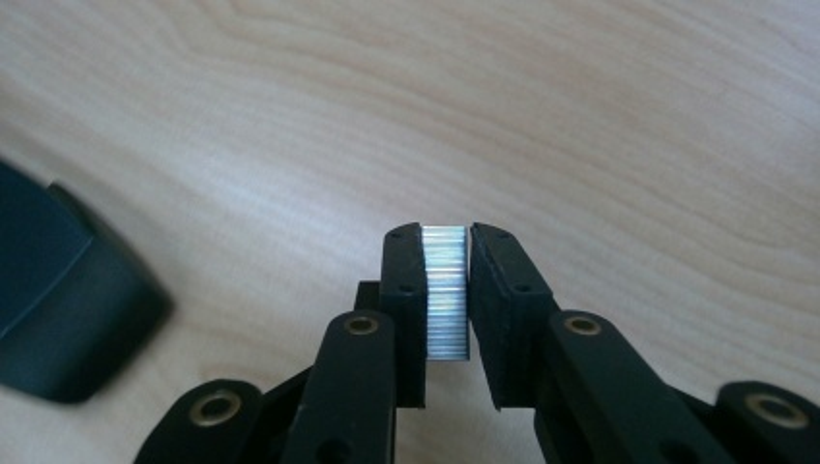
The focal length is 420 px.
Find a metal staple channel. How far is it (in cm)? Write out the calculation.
Pixel: (441, 238)
Endpoints: (444, 227), (444, 358)
Size in the image = 358 - 227 = 131 px
True size ≈ 3.2 cm
Depth = focal length * true size / size in the image = 420 * 3.2 / 131 = 10.3 cm
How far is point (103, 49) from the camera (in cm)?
17.0
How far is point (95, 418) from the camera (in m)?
0.12
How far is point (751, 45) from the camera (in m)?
0.17
